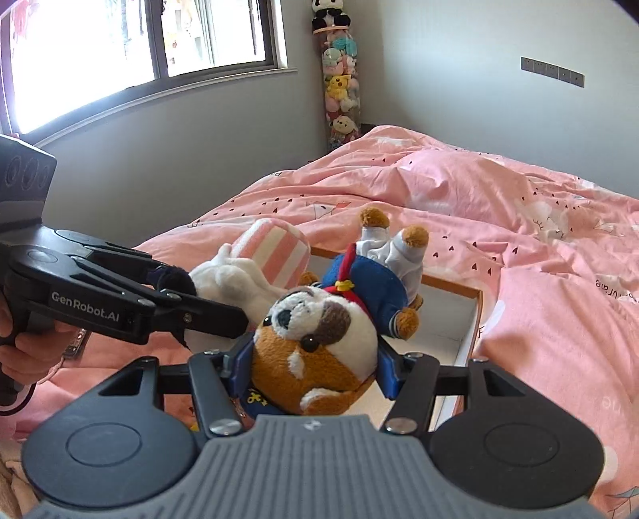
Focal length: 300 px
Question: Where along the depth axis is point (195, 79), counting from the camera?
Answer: 1.338 meters

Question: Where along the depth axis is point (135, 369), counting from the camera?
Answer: 0.076 meters

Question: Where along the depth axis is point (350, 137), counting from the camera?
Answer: 2.110 meters

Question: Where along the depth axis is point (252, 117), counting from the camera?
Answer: 1.648 meters

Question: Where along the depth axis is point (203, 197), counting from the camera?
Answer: 1.600 meters

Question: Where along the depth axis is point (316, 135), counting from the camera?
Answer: 2.147 meters

